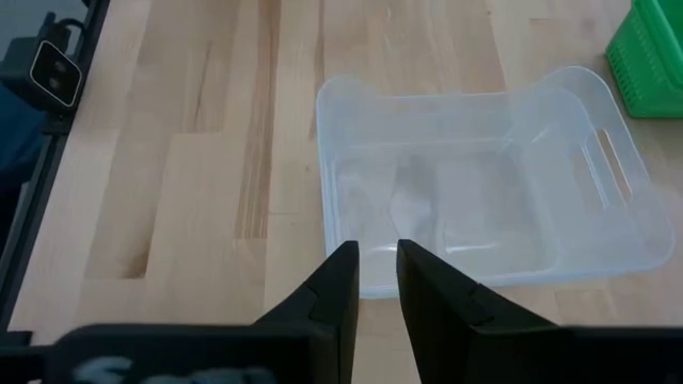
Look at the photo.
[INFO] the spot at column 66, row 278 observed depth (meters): 0.264
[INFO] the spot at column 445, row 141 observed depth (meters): 0.318
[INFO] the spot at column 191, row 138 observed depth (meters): 0.312
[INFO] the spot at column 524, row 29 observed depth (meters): 0.373
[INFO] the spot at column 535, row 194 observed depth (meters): 0.301
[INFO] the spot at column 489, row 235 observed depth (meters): 0.287
